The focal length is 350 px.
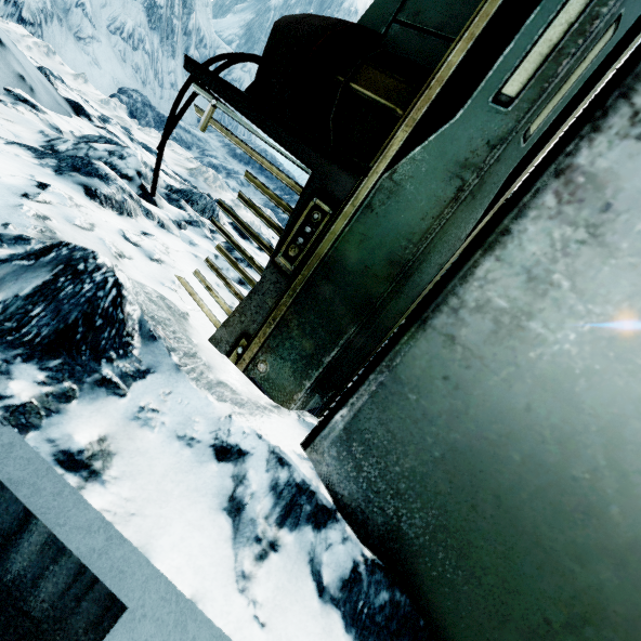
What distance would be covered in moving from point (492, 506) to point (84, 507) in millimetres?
1206

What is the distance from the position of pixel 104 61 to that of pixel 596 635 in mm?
22836

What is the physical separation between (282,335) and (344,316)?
0.21 meters

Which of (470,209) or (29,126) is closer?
(470,209)

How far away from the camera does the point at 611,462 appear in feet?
1.82

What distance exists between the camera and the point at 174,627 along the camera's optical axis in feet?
4.05

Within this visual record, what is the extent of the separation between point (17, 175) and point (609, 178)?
157cm

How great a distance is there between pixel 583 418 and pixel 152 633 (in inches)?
56.8

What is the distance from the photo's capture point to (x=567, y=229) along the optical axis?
0.60 m

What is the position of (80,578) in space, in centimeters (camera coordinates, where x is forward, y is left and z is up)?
(62, 44, -47)

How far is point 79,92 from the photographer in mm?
10071

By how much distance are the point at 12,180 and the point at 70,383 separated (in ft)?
2.79

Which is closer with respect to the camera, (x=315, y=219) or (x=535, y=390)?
(x=535, y=390)

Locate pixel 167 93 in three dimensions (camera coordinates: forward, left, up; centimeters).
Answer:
(2051, 913, 1349)

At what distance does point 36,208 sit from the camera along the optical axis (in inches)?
39.6

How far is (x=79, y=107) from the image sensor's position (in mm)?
3990

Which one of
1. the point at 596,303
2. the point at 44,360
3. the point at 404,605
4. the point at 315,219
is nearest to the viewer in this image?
the point at 596,303

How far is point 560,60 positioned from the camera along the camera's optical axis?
2.28 ft

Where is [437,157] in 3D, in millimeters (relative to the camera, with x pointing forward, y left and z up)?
(806, -271, 376)

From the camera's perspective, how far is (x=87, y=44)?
1563 cm

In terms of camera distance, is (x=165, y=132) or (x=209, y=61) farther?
(x=165, y=132)

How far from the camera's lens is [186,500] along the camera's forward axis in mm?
609

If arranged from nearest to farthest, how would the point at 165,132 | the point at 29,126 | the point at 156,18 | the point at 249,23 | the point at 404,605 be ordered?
the point at 404,605 < the point at 165,132 < the point at 29,126 < the point at 156,18 < the point at 249,23
